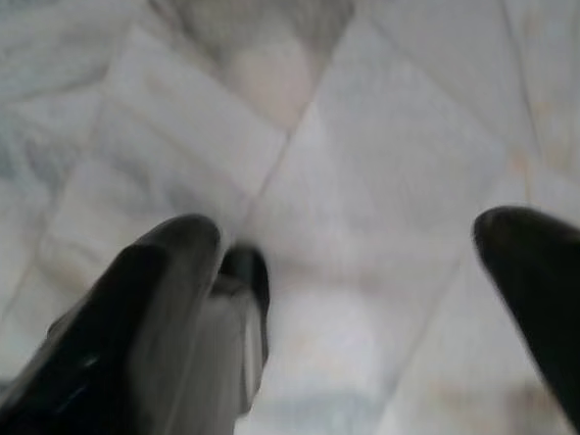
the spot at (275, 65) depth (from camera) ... 25in
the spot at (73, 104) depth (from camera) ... 25in
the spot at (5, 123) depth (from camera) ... 25in
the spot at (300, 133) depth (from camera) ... 25in
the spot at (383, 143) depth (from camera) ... 25in
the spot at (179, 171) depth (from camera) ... 25in
